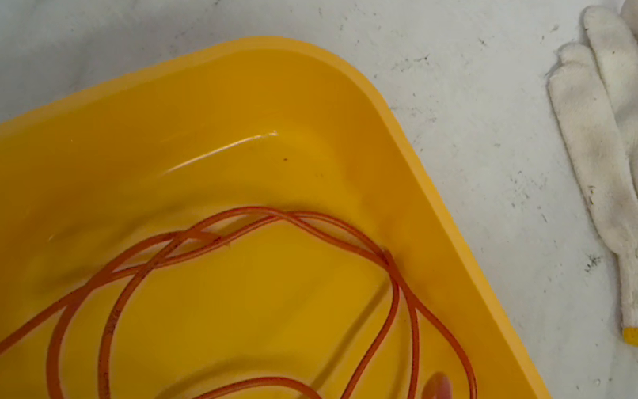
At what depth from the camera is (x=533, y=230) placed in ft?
0.923

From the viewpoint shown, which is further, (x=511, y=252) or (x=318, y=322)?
(x=511, y=252)

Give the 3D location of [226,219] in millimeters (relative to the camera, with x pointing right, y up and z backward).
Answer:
(-38, -7, -262)

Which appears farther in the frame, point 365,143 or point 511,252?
point 511,252

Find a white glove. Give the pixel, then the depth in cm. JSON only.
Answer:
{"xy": [629, 167], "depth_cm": 28.3}

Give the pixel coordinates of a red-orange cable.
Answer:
[438, 397]

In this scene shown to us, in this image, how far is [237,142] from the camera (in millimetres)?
268

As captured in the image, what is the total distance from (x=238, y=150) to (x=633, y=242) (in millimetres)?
216

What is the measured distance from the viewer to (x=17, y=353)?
225mm

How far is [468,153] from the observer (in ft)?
0.942

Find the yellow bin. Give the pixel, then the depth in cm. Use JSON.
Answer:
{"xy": [161, 86], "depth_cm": 21.6}

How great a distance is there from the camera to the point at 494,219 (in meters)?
0.280

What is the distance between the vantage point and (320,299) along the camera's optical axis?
0.846ft

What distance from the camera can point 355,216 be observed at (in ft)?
0.875

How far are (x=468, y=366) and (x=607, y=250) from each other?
0.119 metres

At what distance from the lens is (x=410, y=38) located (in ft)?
0.983

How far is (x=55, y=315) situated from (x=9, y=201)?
0.049 meters

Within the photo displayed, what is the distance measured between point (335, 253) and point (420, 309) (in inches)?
1.87

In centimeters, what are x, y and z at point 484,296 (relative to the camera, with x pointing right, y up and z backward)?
(6.4, -3.5, -20.1)

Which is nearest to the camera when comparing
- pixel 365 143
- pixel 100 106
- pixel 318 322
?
pixel 100 106
